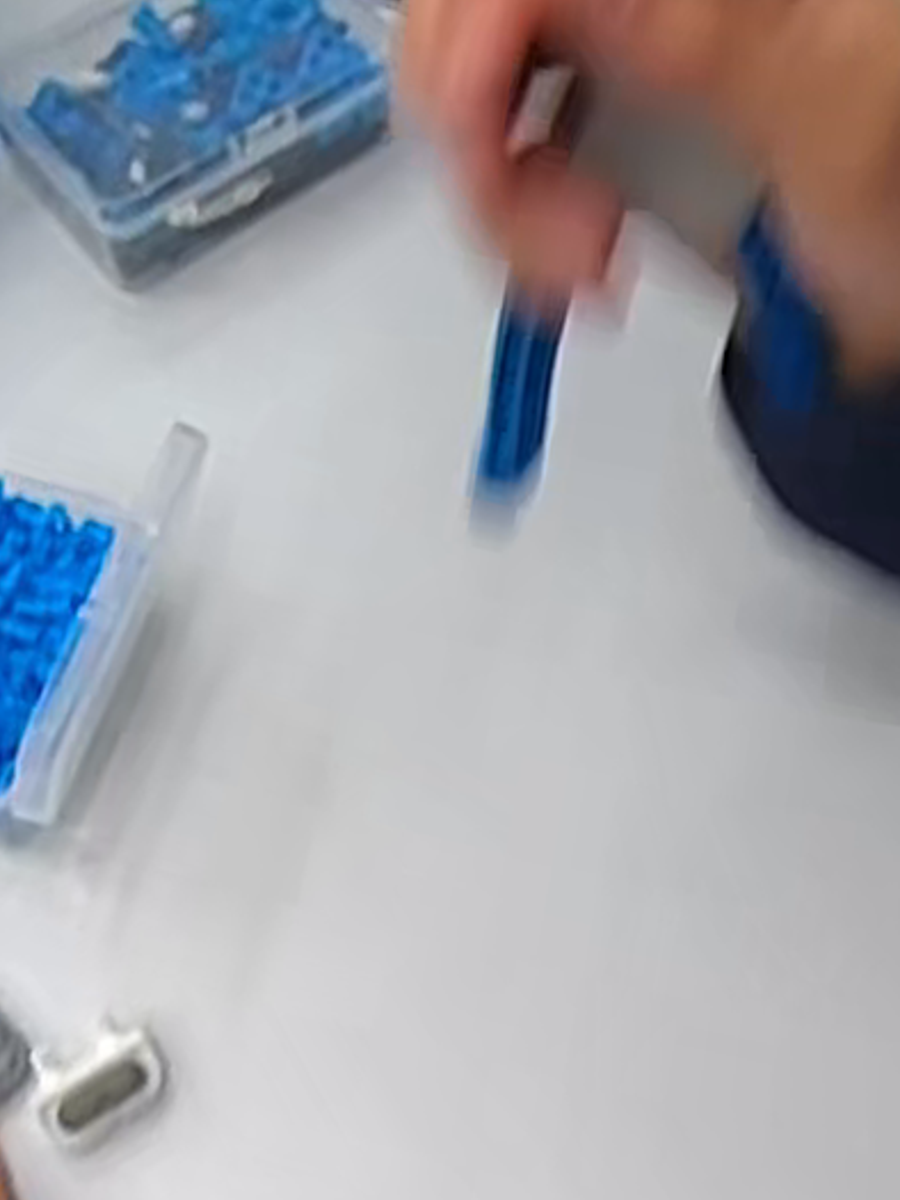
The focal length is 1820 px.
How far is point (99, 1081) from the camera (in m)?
0.35
